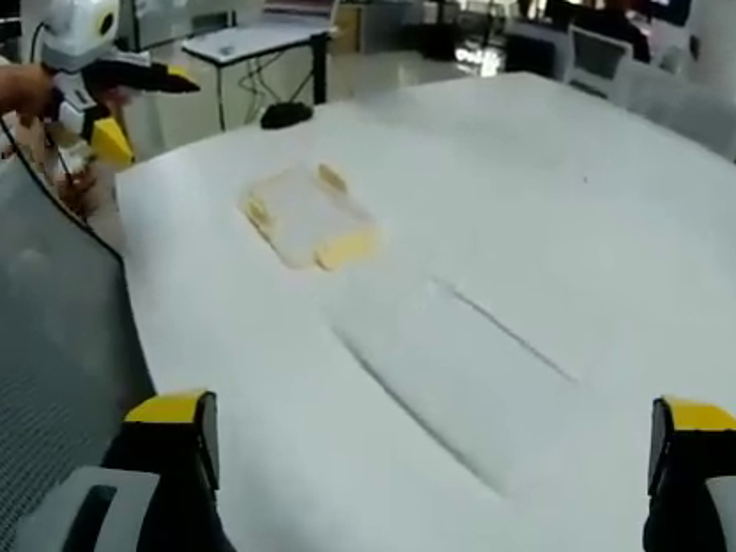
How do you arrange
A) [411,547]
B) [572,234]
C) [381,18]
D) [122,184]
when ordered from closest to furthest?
[411,547]
[572,234]
[122,184]
[381,18]

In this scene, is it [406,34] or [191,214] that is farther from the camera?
[406,34]

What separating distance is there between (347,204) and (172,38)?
6004mm

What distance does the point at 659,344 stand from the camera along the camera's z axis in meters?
0.27

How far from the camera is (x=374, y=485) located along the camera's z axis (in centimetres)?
21.2

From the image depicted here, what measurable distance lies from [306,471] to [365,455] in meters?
0.04

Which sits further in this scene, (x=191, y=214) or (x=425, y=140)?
(x=425, y=140)

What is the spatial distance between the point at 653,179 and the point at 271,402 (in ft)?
2.16

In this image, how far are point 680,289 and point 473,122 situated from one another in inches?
18.61

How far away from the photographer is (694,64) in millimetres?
1388

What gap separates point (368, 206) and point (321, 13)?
19.98 inches

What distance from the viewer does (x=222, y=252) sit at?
0.38 meters

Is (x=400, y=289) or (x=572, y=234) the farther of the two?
(x=572, y=234)

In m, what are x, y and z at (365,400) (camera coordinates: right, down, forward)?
(-0.004, 0.089, 0.257)

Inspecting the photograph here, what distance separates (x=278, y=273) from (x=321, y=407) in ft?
0.48

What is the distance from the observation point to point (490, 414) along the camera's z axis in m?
0.24

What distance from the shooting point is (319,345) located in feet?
0.96

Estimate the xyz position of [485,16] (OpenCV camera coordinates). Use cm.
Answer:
(156.9, -370.7, 423.2)

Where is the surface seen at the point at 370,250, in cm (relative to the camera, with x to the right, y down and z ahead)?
(0.3, -2.5, 37.3)

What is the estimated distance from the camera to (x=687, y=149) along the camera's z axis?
62.8cm

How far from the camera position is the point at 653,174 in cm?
50.8

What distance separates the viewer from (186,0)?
4090 mm

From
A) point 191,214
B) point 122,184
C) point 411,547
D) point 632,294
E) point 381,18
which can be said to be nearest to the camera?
point 411,547
